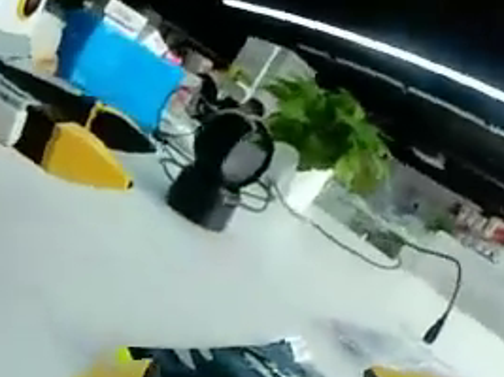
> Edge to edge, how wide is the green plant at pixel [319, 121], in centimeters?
17.8 centimeters wide.
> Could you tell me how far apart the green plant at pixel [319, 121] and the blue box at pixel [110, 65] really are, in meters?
0.473 meters
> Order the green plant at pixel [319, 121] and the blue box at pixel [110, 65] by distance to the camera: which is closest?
It looks like the blue box is nearer.
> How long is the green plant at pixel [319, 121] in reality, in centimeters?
33.6 centimeters, roughly.
